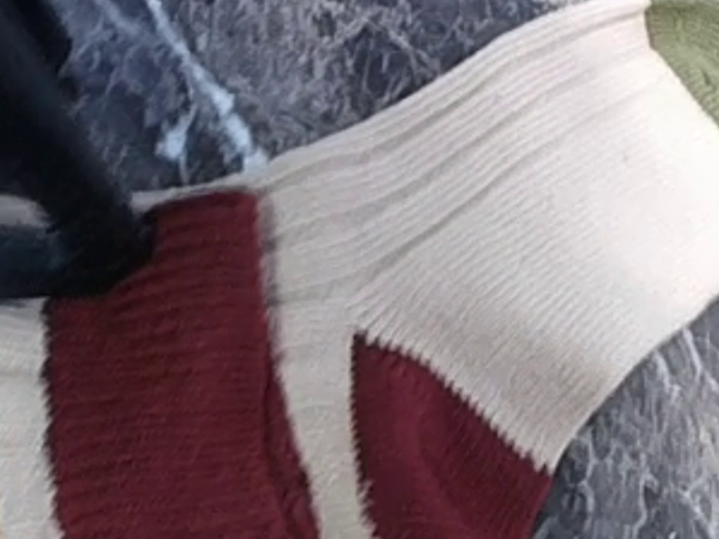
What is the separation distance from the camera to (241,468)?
0.132 metres

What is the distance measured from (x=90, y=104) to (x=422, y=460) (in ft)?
0.330

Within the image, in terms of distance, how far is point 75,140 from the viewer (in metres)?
0.102

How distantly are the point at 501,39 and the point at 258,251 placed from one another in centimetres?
8.9

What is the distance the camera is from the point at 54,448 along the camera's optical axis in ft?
0.411

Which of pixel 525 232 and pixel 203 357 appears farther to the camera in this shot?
pixel 525 232

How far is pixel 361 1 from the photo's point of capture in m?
0.196

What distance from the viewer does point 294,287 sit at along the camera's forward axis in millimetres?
154

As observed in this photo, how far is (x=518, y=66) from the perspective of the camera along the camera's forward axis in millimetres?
187

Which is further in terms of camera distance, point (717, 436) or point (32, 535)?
point (717, 436)

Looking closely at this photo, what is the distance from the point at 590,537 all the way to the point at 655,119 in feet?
0.332

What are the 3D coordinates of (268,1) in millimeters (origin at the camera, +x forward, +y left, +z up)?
(189, 20, 64)

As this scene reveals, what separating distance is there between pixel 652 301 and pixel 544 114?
0.049 metres

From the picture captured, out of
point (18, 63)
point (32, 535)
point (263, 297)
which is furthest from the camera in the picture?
point (263, 297)

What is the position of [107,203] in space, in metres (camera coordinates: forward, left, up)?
(0.116, 0.037, 0.010)

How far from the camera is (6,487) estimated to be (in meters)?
0.119

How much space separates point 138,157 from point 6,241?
0.053 m

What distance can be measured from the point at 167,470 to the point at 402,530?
0.132 ft

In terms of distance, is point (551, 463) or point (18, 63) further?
point (551, 463)

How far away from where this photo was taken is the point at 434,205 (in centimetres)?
17.0

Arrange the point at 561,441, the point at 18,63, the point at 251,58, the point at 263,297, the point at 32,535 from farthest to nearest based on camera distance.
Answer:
the point at 251,58 → the point at 561,441 → the point at 263,297 → the point at 32,535 → the point at 18,63

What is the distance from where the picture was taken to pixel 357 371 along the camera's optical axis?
151 millimetres

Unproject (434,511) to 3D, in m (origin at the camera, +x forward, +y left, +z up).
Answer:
(0.134, -0.013, -0.040)
